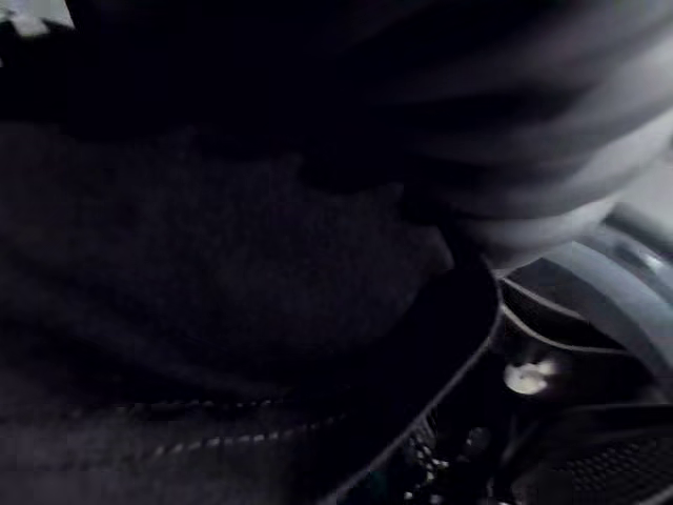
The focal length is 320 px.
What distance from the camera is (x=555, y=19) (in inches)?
1.55

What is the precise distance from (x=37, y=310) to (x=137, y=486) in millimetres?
45

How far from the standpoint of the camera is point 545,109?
1.97 inches

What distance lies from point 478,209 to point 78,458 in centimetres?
10.6

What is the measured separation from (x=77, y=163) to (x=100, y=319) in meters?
0.051

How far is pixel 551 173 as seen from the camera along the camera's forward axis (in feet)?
0.198

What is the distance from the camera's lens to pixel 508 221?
75 millimetres

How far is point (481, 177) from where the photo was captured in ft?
0.215

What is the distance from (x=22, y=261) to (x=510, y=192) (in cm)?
11.3

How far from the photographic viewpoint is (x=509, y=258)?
8.2 centimetres

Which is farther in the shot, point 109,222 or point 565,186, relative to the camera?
point 109,222

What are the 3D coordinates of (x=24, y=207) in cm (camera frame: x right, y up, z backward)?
(-8.6, 1.5, -8.5)

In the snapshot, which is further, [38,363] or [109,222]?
[109,222]

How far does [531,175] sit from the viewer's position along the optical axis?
0.061 meters

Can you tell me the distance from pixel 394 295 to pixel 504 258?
31mm

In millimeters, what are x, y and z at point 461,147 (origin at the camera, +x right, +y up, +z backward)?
(21, 22, -59)

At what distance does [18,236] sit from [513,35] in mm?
113

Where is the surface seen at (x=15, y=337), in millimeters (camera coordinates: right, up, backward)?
(-68, -15, -65)

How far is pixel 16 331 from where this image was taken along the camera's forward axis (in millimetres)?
66

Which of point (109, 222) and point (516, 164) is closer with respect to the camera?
point (516, 164)

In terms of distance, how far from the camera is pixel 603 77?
0.151ft
